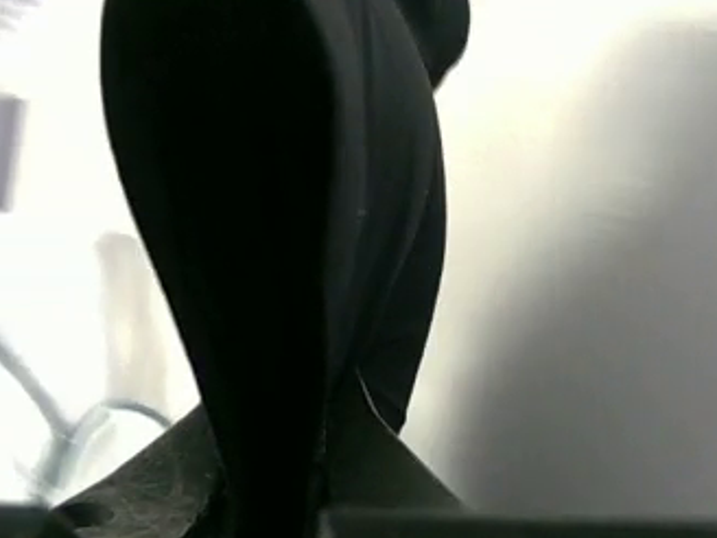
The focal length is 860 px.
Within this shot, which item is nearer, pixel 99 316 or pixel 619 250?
pixel 619 250

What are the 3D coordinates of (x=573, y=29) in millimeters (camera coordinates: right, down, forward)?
(63, -70, 251)

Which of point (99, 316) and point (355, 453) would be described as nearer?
point (355, 453)

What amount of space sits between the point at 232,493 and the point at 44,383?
38.5cm

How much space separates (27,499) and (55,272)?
4.86 inches

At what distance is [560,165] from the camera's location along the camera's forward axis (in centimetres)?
25.1

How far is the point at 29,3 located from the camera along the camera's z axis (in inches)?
22.98

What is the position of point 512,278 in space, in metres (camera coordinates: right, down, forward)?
(0.046, 0.003, 0.261)

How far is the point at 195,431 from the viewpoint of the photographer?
9.9 cm

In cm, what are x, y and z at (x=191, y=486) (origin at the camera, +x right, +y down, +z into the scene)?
(-1.6, 2.1, 8.3)

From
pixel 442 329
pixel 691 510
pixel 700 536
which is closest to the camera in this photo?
pixel 700 536

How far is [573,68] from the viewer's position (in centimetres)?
25.0

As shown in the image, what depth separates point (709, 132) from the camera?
0.700ft

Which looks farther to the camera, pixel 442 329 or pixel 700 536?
pixel 442 329

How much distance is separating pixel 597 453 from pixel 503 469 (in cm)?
3.5

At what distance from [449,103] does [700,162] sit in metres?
0.100

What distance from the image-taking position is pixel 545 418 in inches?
9.71

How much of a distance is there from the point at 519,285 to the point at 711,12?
3.59 inches

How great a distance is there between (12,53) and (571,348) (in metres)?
0.480

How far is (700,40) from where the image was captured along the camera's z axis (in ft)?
0.713

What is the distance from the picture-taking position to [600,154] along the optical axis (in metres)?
0.239

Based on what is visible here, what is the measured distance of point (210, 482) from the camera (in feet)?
0.276

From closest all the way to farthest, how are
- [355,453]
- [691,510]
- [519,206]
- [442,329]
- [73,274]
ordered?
[355,453] < [691,510] < [519,206] < [442,329] < [73,274]
